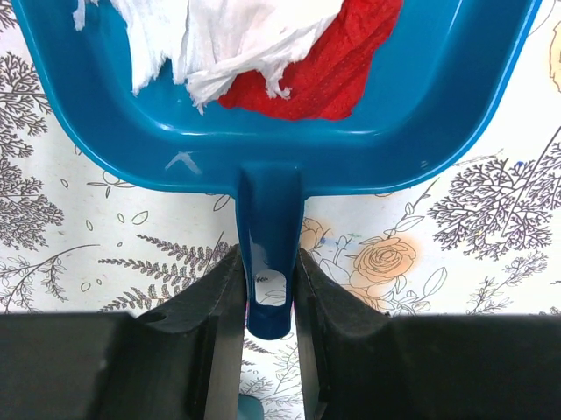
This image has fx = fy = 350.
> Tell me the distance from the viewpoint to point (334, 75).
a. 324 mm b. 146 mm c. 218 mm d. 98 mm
d
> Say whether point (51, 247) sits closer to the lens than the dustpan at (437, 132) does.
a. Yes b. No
b
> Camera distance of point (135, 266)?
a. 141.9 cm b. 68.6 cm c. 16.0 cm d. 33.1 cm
c
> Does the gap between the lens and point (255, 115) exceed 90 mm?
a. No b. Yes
b
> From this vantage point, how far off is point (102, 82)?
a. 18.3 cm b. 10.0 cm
b
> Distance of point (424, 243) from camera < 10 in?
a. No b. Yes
b
